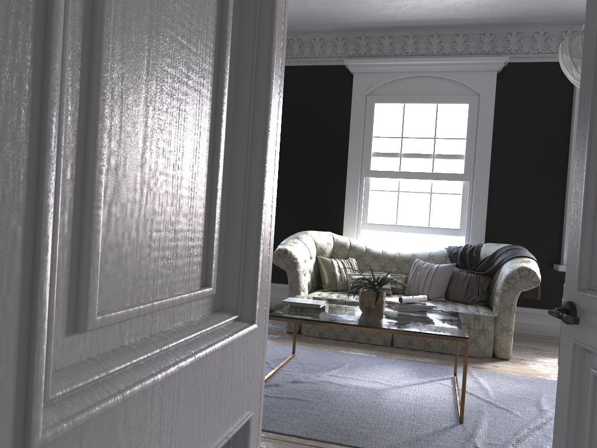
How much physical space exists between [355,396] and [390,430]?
599 mm

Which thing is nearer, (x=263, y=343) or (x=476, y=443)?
(x=263, y=343)

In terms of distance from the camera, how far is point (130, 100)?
583 millimetres

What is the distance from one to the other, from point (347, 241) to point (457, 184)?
66.3 inches

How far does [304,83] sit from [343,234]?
88.2 inches

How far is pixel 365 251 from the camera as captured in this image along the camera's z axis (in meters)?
6.50

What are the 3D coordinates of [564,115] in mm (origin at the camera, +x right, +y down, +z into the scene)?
(3350, -1491, 6507)

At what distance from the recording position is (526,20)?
6411 millimetres

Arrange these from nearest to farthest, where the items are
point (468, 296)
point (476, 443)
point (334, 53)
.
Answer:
1. point (476, 443)
2. point (468, 296)
3. point (334, 53)

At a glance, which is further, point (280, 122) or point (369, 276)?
point (369, 276)

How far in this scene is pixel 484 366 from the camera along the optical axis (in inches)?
190

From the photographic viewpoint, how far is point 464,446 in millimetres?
2945

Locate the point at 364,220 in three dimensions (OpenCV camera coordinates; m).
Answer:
(0.90, -0.19, 7.10)

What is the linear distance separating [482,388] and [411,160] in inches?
140

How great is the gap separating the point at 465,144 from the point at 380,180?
1.19 m

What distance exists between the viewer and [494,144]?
6719mm

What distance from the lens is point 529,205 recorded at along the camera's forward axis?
261 inches

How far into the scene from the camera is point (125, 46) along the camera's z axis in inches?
22.4

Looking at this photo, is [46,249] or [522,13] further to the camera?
[522,13]

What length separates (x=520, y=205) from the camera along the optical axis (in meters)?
6.65

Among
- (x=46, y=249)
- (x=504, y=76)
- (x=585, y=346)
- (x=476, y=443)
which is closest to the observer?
(x=46, y=249)

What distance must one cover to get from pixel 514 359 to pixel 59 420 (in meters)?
5.41

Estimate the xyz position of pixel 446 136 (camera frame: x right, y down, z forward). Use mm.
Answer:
(1942, -1281, 6793)
